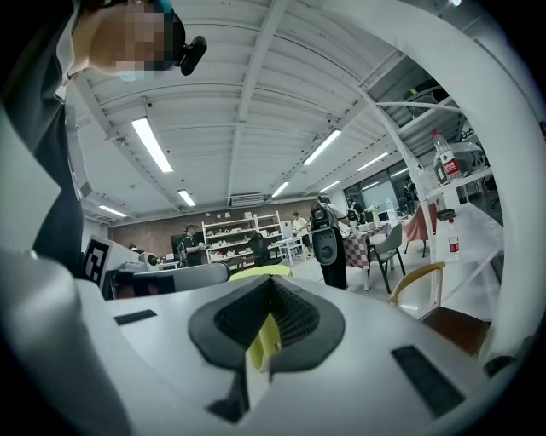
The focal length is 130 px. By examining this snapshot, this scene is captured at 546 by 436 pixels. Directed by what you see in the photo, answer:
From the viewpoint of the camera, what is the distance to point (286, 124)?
7.009 feet

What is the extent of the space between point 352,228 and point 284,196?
4239mm

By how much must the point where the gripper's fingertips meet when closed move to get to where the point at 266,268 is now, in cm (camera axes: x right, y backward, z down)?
(-5.3, -114.2, 52.2)

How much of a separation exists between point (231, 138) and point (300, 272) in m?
3.308

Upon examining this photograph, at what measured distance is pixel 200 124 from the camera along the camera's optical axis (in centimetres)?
165.0

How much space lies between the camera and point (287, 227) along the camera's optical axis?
5230mm

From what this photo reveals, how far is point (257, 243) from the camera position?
3253 millimetres

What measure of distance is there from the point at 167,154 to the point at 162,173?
2.348 feet

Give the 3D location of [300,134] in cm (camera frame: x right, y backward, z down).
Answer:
(60.1, -245.4, -167.0)

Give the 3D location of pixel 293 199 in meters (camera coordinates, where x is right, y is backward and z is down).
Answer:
(0.928, -5.720, -0.580)

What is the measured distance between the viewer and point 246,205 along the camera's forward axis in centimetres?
532.2

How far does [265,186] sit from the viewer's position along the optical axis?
4.880 m

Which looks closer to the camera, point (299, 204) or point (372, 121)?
point (372, 121)

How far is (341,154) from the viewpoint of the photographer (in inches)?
138.47

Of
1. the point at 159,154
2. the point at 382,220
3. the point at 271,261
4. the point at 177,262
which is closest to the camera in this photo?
the point at 159,154

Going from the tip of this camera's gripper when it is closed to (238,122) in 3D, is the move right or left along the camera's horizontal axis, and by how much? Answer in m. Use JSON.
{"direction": "left", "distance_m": 0.491}

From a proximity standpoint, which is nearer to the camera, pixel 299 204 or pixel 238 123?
pixel 238 123

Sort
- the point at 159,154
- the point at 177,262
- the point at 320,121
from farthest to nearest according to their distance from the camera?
the point at 177,262
the point at 320,121
the point at 159,154

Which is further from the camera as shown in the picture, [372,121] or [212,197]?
[212,197]

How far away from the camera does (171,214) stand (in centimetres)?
440.0

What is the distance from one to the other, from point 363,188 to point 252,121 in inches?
199.43

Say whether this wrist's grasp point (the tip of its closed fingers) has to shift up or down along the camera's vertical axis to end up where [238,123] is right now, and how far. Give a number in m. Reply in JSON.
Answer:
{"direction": "up", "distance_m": 1.370}

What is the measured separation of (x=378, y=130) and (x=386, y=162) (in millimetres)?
2015

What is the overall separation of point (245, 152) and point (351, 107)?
238.6cm

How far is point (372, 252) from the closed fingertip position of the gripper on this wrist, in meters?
1.845

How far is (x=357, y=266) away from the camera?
1.454 metres

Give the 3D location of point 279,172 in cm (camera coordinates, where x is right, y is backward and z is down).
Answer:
(22.2, -398.2, -127.9)
